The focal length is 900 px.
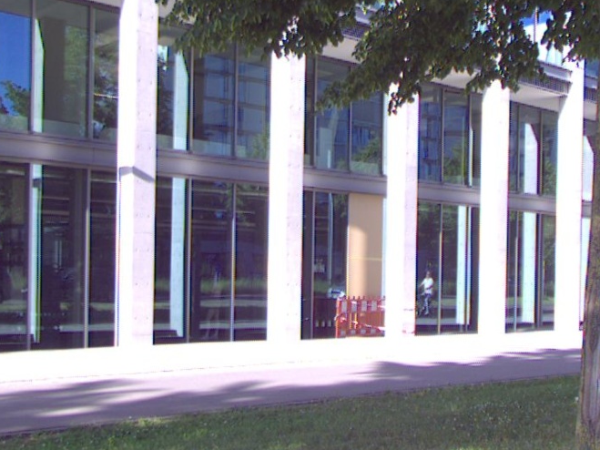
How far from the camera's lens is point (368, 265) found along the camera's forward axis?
921 inches

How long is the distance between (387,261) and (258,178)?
3587 mm

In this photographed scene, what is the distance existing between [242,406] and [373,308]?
1331 centimetres

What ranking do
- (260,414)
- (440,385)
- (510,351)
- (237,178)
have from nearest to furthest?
(260,414), (440,385), (510,351), (237,178)

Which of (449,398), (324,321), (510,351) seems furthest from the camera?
(324,321)

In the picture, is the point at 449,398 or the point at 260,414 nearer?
the point at 260,414

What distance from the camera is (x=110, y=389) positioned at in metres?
10.9

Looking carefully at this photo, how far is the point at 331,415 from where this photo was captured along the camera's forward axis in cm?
945

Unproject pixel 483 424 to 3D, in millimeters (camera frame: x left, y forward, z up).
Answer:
(-1772, 8808, -1863)

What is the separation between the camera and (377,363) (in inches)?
580

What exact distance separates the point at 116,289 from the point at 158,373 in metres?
4.43

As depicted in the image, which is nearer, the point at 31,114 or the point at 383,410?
the point at 383,410

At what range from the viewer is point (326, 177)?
2218cm

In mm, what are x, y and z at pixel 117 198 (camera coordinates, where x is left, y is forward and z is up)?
(3349, 16463, 469)

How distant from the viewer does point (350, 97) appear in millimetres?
9025

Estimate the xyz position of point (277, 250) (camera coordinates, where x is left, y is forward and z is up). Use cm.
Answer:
(49, 1887, -53)

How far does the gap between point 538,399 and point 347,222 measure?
41.7 ft

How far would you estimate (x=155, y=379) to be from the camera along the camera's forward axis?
11884 mm

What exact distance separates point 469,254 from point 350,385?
1772 cm

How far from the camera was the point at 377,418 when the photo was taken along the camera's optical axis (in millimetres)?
9081

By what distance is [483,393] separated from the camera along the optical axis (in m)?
11.3

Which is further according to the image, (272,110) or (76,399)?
(272,110)

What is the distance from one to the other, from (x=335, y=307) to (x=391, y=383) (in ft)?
35.4
